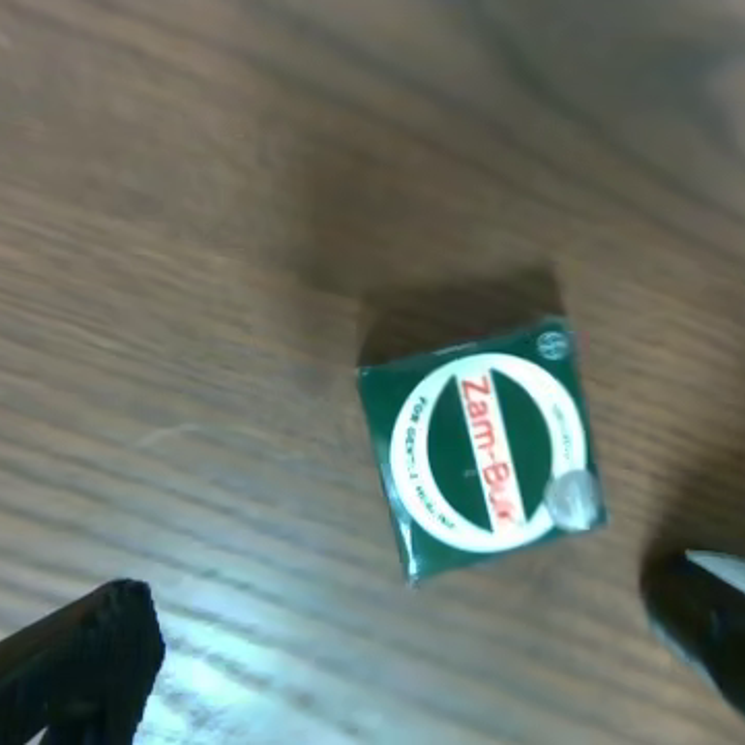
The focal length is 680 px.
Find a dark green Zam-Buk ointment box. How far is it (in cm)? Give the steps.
Pixel: (472, 404)
Edges: (460, 344), (514, 548)
Apparent span = √((514 − 460)² + (548 − 344)²) = 211 px
Actual span ≈ 6.0 cm
Depth = focal length × actual span / apparent span = 680 × 6.0 / 211 = 19.3 cm
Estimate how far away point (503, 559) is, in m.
0.22
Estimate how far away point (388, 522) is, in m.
0.21
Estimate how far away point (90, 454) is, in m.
0.20
